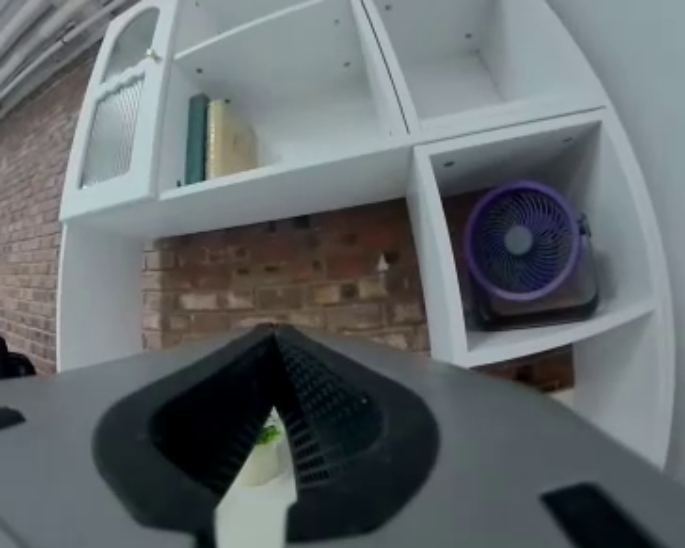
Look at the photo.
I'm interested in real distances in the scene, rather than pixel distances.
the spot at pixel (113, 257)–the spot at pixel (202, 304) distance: 26.9 cm
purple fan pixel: (527, 245)
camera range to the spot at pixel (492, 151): 35.7 cm
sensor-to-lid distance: not in frame
